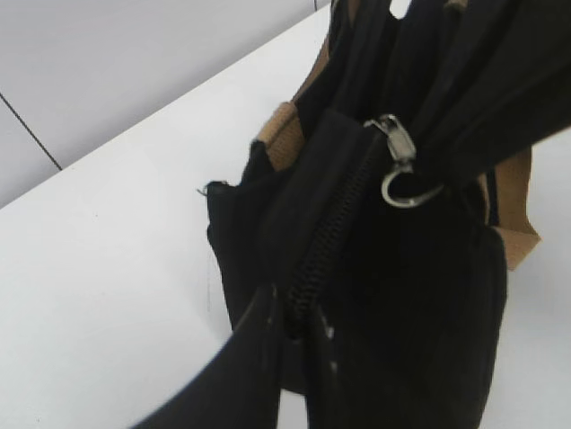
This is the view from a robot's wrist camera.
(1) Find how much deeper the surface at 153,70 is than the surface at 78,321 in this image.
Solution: 0.168 m
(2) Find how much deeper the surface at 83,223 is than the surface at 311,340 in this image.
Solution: 0.276 m
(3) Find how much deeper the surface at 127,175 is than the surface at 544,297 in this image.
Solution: 0.107 m
